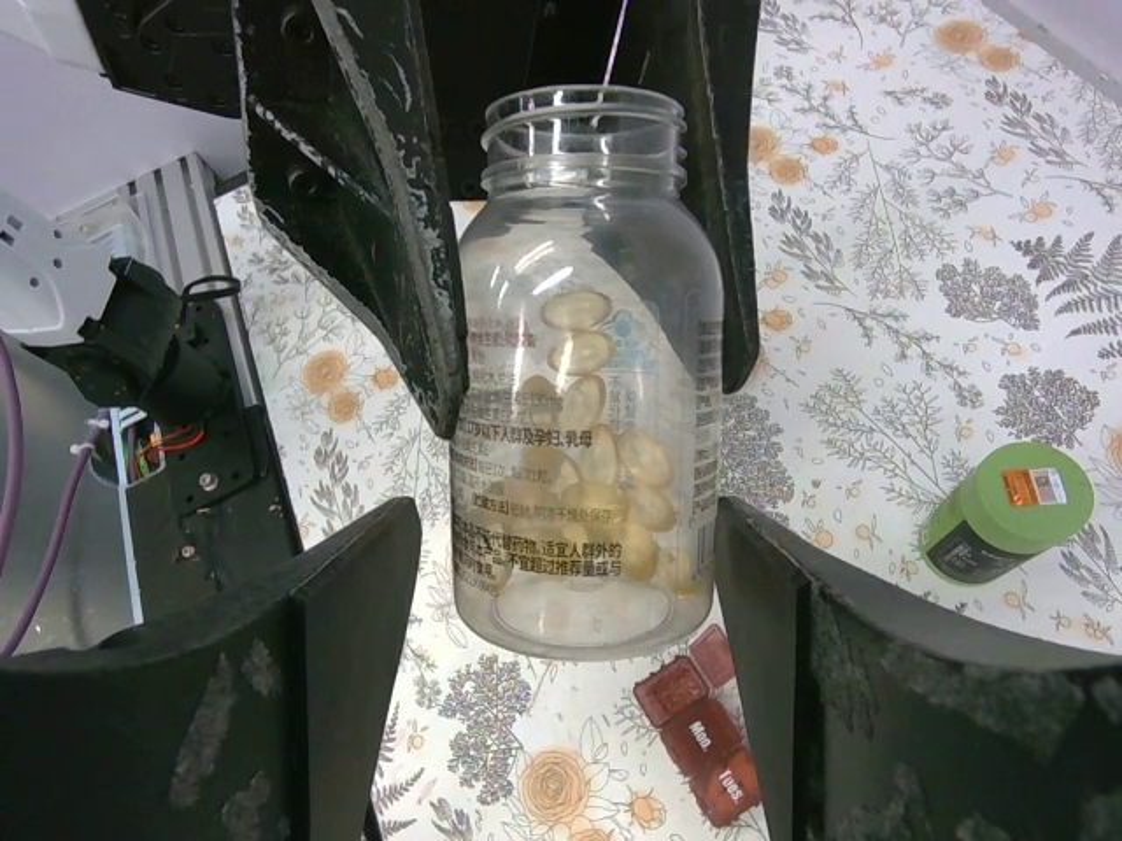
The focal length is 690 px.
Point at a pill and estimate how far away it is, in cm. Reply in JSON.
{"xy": [586, 351], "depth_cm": 10.7}
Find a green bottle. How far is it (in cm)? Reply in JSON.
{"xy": [1026, 498], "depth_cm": 31.9}
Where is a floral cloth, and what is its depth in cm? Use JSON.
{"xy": [937, 167], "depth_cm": 53.2}
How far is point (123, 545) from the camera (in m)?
0.530
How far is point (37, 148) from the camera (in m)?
0.653
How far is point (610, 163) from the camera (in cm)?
11.1
